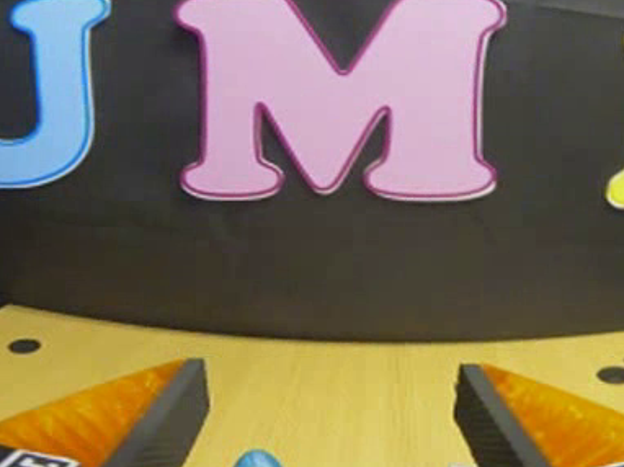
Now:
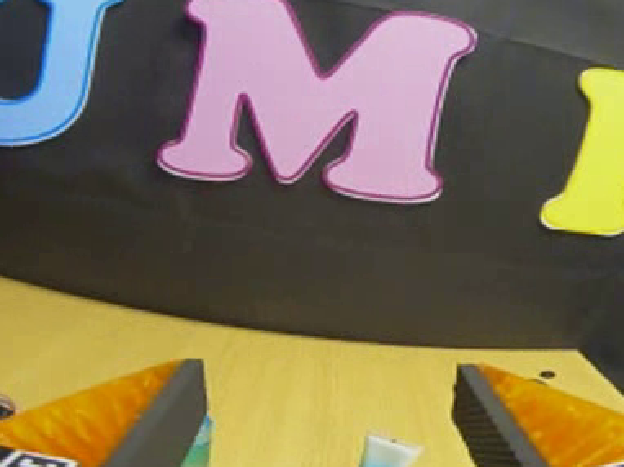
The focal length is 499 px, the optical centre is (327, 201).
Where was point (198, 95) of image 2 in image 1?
[210, 109]
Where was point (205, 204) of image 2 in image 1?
[243, 224]
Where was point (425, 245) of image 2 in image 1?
[488, 239]
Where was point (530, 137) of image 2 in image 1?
[583, 111]
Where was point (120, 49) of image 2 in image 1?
[115, 70]
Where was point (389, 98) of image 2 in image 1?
[421, 87]
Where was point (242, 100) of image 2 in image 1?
[259, 109]
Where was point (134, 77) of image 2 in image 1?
[138, 98]
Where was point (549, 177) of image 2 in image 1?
[611, 152]
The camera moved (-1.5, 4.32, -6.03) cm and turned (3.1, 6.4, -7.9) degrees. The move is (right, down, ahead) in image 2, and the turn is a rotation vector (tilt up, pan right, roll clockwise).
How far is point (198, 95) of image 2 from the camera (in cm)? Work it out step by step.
Same point in image 1: (210, 109)
Lens distortion: too large to triangulate
Depth by eye: about 63.2 cm
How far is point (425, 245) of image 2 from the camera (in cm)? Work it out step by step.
Same point in image 1: (488, 239)
Lens distortion: too large to triangulate
Depth by eye: about 71.3 cm
